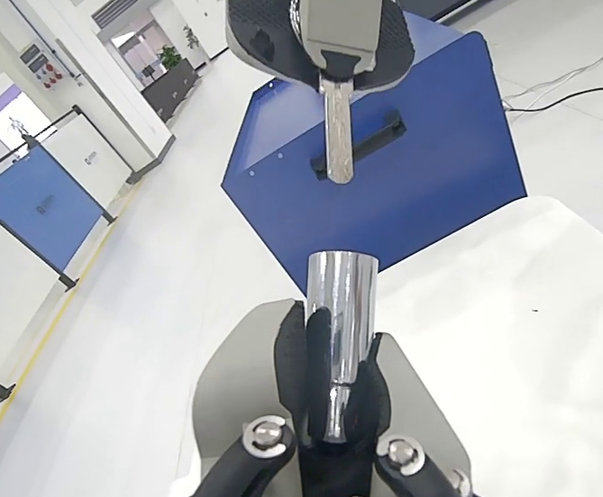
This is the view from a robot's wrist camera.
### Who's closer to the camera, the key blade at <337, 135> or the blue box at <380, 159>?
The key blade.

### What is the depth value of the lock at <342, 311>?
11.4 centimetres.

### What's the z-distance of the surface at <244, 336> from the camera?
10.6 centimetres.

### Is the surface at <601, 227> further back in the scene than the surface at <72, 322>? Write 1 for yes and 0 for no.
0

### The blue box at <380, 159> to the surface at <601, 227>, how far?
107.9 centimetres.

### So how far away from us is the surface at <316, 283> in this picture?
12.1 centimetres.

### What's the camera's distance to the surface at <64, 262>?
446.4 centimetres.

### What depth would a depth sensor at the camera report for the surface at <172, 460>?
153.4 centimetres.

